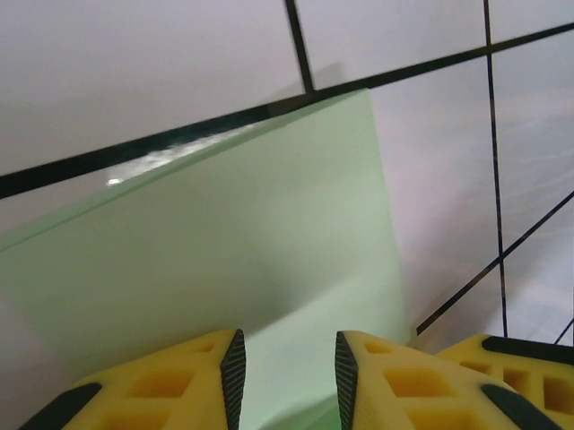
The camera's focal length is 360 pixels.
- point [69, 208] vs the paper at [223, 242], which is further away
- The paper at [223, 242] is deeper.
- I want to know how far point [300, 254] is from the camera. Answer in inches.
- Somewhere near 4.2 inches.
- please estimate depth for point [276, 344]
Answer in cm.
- The camera is 10.5 centimeters from point [276, 344].
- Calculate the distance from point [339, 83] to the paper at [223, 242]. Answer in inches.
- It's about 2.3 inches.
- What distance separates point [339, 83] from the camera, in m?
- Point [339, 83] sits about 0.106 meters away.
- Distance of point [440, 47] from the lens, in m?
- Around 0.130 meters.
